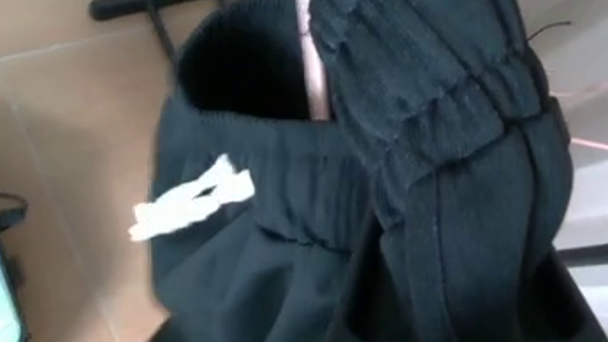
* **sensor-to-point at 159,0 distance (meters):** 1.36
* **the point at 115,41 depth from viewpoint (meters):** 1.32
* **viewer distance to the point at 111,25 (meters):** 1.32
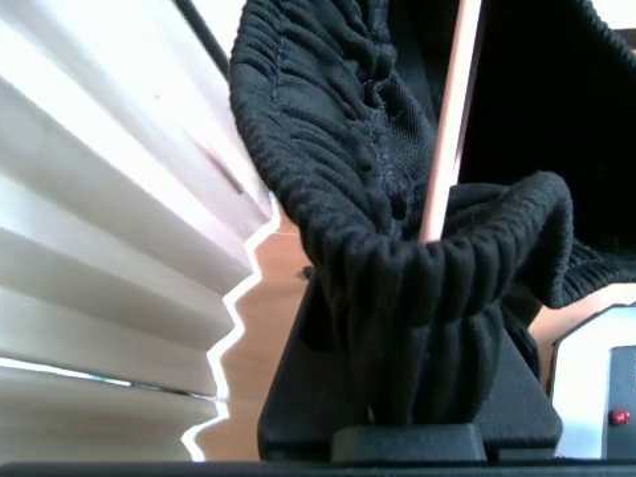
* **sensor-to-point at 138,200 distance (meters):** 1.04
* **the point at 37,180 depth from viewpoint (meters):** 0.83
* **viewer distance to the point at 125,153 (meters):** 0.99
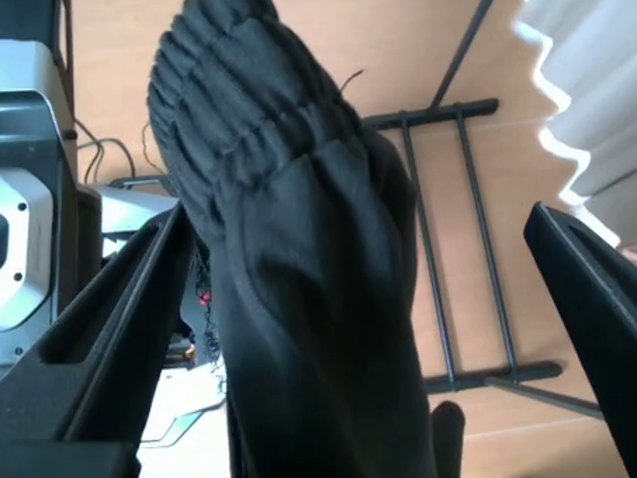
* **sensor-to-point at 123,130 distance (meters):** 1.23
* **the point at 468,371 depth from viewpoint (meters):** 1.18
* **viewer distance to the point at 511,169 (meters):** 1.30
